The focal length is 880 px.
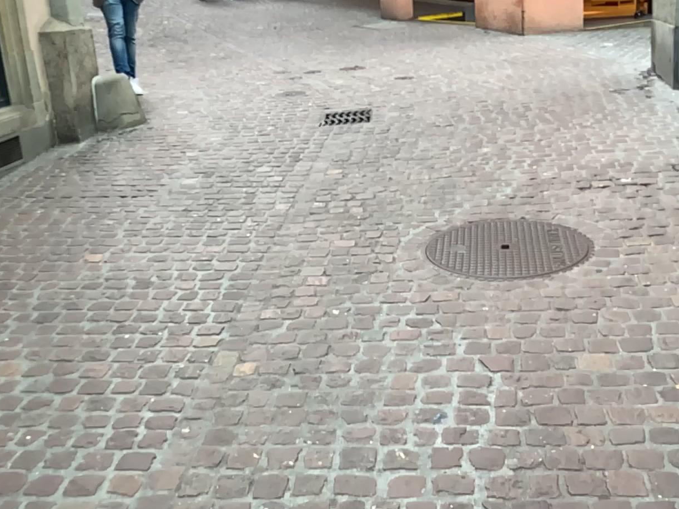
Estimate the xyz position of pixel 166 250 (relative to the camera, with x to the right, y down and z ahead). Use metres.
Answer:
(-0.82, -0.02, 4.16)

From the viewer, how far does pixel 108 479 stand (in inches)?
98.2

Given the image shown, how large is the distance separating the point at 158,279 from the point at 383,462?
1.72 m

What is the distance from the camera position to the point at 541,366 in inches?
111

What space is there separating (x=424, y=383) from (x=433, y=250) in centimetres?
118

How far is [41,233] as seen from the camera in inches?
177

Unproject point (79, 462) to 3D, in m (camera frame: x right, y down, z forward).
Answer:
(-0.75, 0.60, 2.58)

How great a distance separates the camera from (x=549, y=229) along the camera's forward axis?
3988 mm

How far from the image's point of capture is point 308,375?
9.64 ft

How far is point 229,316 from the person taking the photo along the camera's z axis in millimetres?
3425

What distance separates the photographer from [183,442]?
2637 mm

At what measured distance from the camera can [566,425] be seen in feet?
8.24

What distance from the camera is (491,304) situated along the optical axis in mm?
3309

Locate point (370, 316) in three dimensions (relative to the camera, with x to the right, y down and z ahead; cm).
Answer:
(12, 23, 332)
